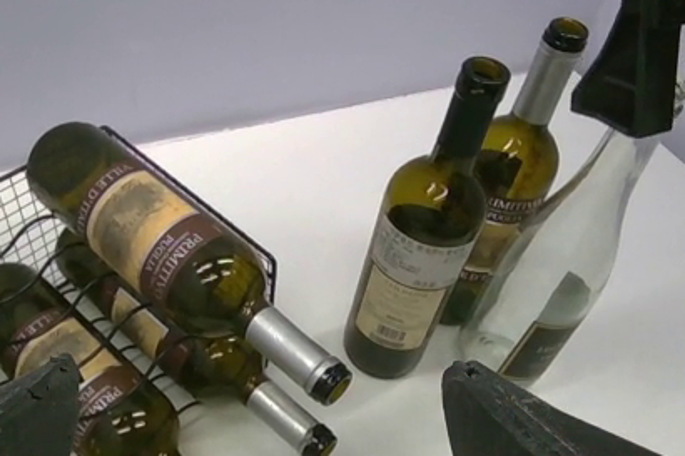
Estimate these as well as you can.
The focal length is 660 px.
Q: Does the brown label at [137, 222] fit in 4 centimeters of space side to side?
A: No
Q: How far apart are the brown label at [137, 222] and the wine bottle at [515, 169] in real space, point to point?
A: Approximately 28.0 centimeters
